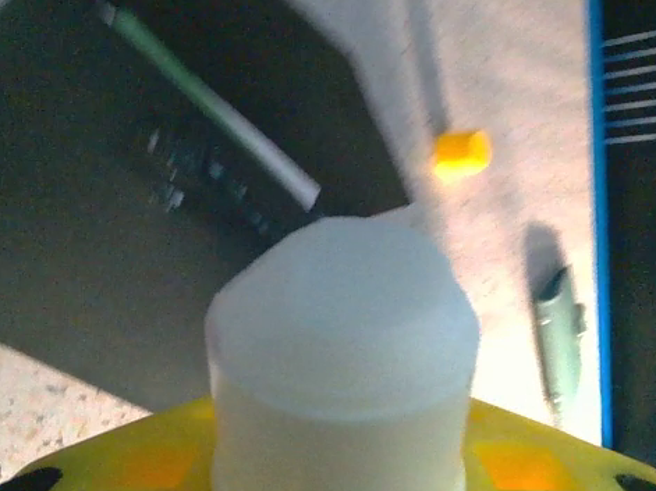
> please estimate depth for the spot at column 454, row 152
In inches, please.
It's roughly 12.8 inches from the lens.
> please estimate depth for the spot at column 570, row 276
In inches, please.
It's roughly 18.9 inches from the lens.
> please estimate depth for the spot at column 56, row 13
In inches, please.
It's roughly 6.5 inches from the lens.
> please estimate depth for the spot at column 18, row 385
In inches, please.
It's roughly 6.4 inches from the lens.
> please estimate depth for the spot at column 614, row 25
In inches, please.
It's roughly 23.4 inches from the lens.
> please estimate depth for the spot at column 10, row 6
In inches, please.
It's roughly 6.2 inches from the lens.
